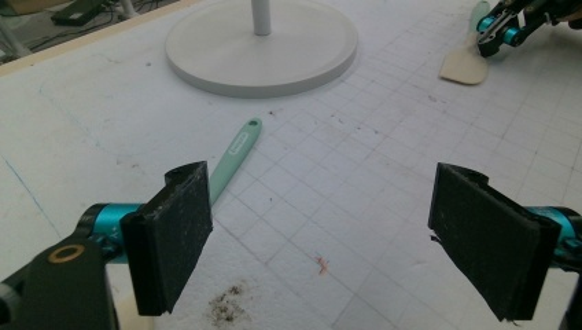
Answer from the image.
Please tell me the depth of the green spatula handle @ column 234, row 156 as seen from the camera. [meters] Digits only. 0.216
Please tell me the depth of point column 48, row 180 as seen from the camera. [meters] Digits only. 0.210
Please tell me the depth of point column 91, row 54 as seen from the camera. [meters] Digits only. 0.324
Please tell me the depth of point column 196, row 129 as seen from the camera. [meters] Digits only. 0.243
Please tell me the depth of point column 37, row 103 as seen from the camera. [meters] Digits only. 0.267
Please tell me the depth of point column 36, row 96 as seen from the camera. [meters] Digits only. 0.274
